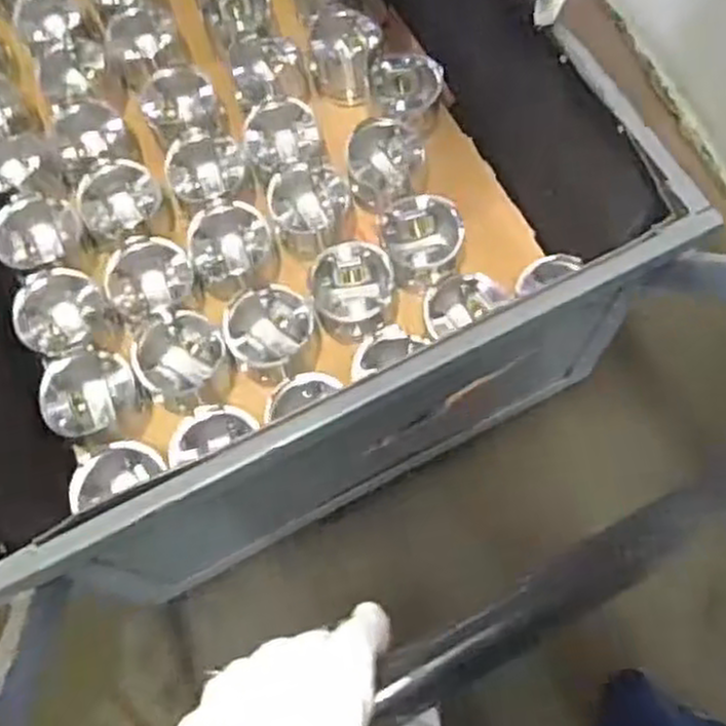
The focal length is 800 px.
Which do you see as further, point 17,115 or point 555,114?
point 17,115

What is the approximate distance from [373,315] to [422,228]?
5.64 inches

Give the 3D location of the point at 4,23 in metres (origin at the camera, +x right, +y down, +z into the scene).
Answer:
(-0.562, -0.542, 1.252)

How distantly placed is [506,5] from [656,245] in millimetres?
413

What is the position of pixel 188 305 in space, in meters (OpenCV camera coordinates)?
(-0.236, -0.084, 1.107)

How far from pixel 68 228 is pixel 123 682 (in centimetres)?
65.8

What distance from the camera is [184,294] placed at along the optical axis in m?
1.075

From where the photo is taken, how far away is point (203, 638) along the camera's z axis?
1.289m

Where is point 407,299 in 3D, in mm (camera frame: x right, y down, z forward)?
(64, -92, 1087)

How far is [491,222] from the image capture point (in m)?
1.174

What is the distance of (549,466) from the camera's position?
1.365 m

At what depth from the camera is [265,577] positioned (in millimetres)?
1318

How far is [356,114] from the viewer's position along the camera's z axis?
3.987 ft

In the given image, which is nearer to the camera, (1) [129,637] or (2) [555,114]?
(2) [555,114]

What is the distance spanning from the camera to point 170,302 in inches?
44.02

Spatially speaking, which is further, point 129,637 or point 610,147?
point 129,637

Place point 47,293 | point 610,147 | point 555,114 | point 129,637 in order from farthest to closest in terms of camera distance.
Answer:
point 129,637
point 47,293
point 555,114
point 610,147

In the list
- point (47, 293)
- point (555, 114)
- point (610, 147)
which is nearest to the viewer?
point (610, 147)

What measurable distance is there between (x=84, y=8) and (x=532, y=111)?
740mm

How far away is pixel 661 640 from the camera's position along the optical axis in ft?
4.547

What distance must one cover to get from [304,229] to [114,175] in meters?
0.284

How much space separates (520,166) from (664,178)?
0.379 metres

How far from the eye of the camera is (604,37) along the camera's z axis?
5.272 feet
